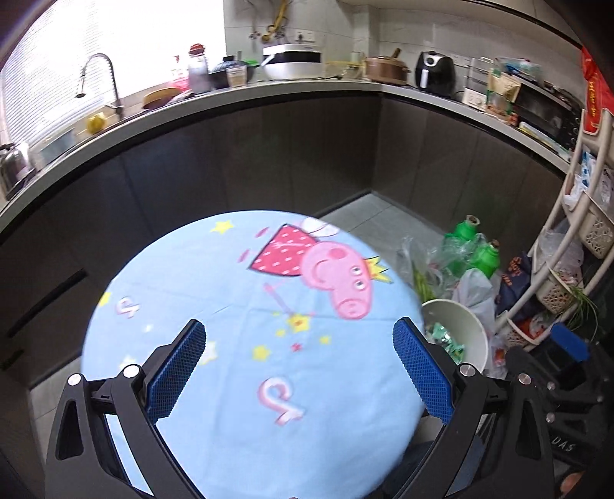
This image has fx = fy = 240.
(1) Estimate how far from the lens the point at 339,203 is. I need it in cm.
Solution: 145.1 centimeters
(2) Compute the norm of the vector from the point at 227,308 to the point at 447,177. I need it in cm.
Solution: 128.7 centimeters
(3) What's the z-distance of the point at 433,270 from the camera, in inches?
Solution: 37.4 inches
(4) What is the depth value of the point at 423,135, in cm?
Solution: 105.9 centimeters
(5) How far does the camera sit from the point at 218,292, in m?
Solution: 0.351 meters
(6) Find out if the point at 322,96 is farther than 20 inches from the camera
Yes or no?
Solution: Yes
